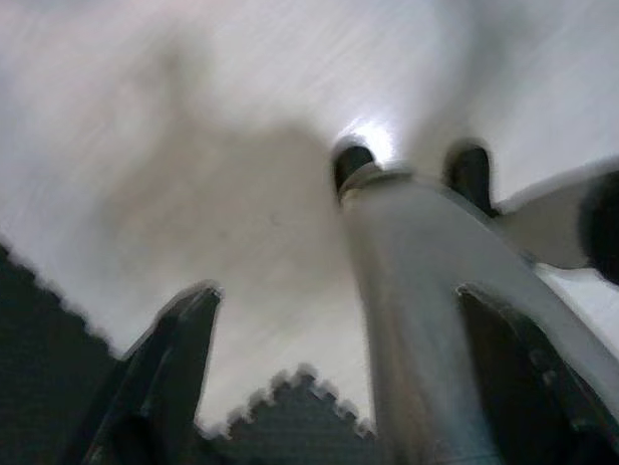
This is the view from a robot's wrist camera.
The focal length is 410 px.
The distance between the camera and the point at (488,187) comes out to 536 mm.
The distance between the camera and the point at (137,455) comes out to 69 mm.
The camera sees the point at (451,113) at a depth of 563 mm.
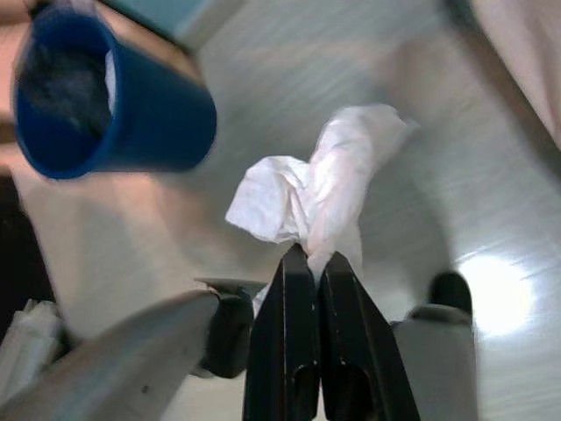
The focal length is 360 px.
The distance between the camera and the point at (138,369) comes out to 267 mm.
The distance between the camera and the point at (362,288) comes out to 81 mm.
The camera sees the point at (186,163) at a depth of 793 mm.
